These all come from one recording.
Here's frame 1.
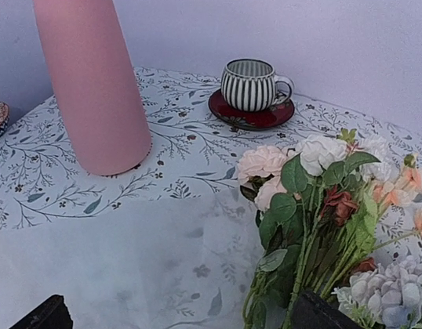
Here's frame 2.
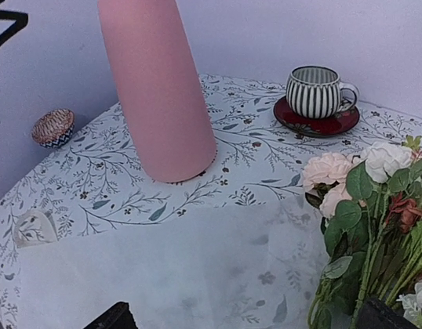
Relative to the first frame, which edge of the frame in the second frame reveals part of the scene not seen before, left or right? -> left
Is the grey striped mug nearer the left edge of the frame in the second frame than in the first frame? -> no
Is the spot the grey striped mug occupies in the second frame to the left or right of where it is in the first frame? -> right
